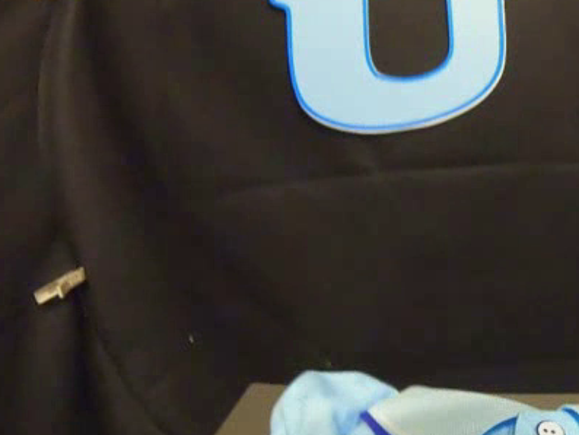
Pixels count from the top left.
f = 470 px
The distance from the camera to the spot at pixel (447, 151) comes out to 60.9 centimeters.
The camera depth at the spot at pixel (241, 181) is 76.6 centimeters.
The 3D distance between the spot at pixel (506, 362) and the spot at pixel (387, 75) comes to 55.2 centimeters.
The spot at pixel (159, 276) has a depth from the camera of 92.1 centimeters.
The range from the camera to the spot at pixel (378, 247) is 70.2 centimeters.
From the viewpoint of this photo, the spot at pixel (420, 219) is 65.8 centimeters away.
From the viewpoint of this photo, the spot at pixel (387, 75) is 61.0 centimeters away.
